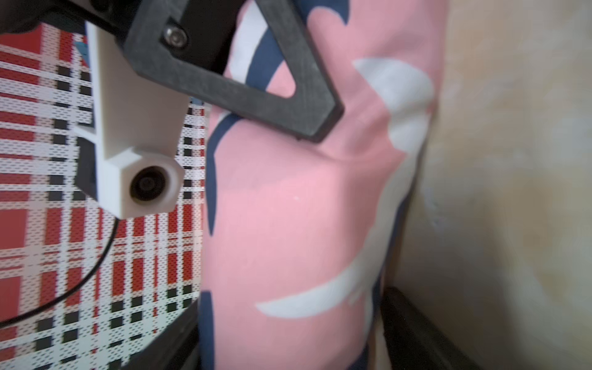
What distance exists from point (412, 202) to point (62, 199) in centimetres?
63.3

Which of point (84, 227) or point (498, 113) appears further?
point (84, 227)

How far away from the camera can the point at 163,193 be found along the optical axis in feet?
0.401

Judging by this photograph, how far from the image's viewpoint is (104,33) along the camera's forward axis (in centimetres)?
8.4

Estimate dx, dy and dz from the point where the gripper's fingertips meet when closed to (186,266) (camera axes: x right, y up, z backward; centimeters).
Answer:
(-29.3, -15.6, -44.7)

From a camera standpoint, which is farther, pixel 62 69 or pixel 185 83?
pixel 62 69

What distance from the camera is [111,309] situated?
0.449 m

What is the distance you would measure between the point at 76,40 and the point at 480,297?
2.500 feet

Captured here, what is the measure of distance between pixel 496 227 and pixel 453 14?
0.221 feet

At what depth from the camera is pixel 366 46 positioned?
0.059 meters

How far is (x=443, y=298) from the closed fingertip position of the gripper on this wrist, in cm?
5.7

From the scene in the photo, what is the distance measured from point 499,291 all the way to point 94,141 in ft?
0.582

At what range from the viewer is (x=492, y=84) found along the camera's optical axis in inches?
2.50

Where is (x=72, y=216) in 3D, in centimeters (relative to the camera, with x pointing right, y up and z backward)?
(-47.2, -6.6, -43.2)

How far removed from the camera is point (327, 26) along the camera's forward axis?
0.061 m

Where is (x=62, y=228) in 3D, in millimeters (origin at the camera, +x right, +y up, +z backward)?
(-480, -87, -421)

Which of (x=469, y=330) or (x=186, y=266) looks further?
(x=186, y=266)

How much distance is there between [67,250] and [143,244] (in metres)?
0.125

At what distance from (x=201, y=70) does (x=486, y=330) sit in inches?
4.73

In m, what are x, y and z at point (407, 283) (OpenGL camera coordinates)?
(0.045, -0.039, -0.085)

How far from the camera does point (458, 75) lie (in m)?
0.070

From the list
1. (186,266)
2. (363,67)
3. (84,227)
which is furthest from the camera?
(186,266)

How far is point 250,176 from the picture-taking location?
6.4 cm

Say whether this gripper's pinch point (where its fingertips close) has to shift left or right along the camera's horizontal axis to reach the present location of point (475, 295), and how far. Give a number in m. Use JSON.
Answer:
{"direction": "right", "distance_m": 0.058}

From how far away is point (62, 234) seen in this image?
0.420 m

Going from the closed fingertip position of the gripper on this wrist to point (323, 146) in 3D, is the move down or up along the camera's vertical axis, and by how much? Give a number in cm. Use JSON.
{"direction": "up", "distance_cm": 6.0}

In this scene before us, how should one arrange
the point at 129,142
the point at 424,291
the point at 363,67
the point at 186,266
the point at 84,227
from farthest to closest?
the point at 186,266 > the point at 84,227 > the point at 129,142 > the point at 424,291 > the point at 363,67
